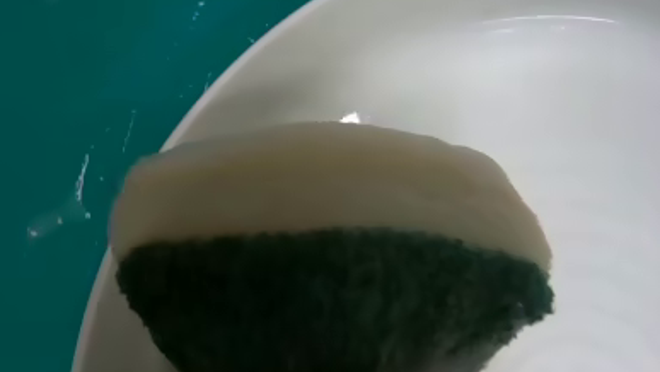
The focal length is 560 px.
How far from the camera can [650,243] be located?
0.116 meters

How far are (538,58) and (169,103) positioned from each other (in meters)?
0.077

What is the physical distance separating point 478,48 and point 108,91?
0.251ft

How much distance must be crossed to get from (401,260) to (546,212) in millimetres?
58

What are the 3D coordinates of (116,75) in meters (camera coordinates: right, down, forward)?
(-0.044, -0.022, 0.115)

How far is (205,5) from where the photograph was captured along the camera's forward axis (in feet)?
0.388

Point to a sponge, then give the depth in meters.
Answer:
[333,261], 0.067 meters

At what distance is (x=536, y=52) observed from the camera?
0.118 metres

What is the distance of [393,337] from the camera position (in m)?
0.068

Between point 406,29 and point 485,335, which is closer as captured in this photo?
point 485,335

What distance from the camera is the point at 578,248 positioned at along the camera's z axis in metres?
0.115

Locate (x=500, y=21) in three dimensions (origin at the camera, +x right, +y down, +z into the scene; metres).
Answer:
(0.035, -0.034, 0.117)

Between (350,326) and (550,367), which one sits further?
(550,367)

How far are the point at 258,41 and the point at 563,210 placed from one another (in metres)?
0.070

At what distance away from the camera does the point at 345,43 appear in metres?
0.110

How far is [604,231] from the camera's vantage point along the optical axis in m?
0.116

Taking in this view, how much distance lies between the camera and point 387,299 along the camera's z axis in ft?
0.223
